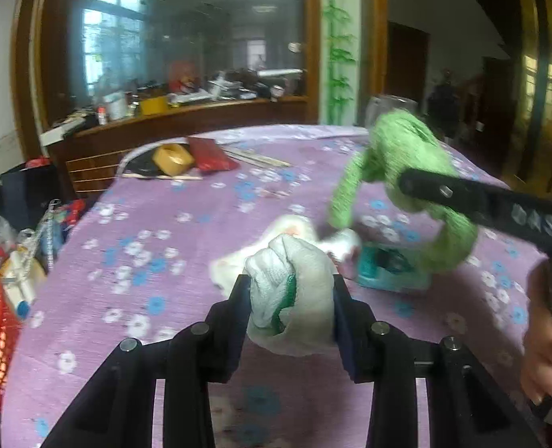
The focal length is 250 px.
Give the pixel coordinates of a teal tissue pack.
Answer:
(389, 271)

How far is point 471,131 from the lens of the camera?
86.15 inches

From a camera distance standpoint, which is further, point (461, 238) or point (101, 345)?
point (101, 345)

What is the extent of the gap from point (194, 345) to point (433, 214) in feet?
0.524

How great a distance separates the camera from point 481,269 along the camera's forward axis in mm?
224

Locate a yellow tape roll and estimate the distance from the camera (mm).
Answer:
[172, 159], 429 mm

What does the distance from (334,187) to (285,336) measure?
1.096 ft

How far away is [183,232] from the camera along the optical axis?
1.018 feet

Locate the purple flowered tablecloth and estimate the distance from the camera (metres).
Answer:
[172,231], 0.313 metres

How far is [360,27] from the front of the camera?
732mm

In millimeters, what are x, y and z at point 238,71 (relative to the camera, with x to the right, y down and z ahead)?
(-153, -578, 804)

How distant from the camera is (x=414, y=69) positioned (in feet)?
10.867

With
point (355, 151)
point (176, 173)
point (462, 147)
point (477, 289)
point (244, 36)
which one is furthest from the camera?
point (462, 147)

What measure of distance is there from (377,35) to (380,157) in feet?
2.798

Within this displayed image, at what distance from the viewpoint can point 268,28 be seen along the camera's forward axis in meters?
0.737

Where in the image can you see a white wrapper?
(289,231)

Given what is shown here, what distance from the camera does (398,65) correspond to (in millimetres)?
3301

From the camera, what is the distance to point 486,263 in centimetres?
23.1

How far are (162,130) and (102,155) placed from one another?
310 millimetres

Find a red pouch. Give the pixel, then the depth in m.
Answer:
(212, 155), 0.477 m

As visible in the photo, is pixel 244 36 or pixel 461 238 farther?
pixel 244 36

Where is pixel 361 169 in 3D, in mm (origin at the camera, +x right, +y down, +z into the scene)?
(68, -43, 186)
